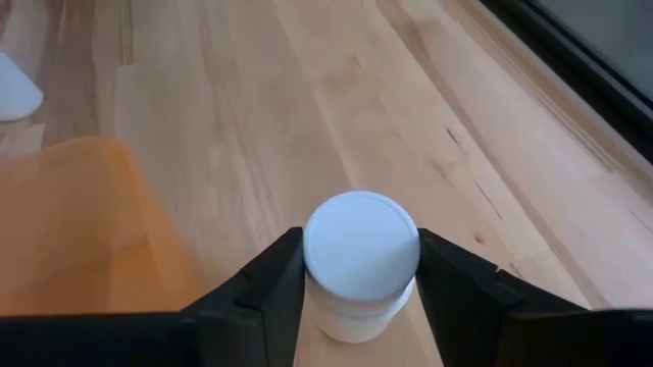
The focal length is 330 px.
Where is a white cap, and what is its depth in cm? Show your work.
Pixel: (361, 236)
Endpoints: (304, 246), (418, 246)
Size in the image = 418 - 304 = 114 px
Physical size: about 3.3 cm
Distance = focal length * physical size / size in the image = 330 * 3.3 / 114 = 9.6 cm
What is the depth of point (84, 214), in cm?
14.9
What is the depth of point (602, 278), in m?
0.16
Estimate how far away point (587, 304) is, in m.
0.16
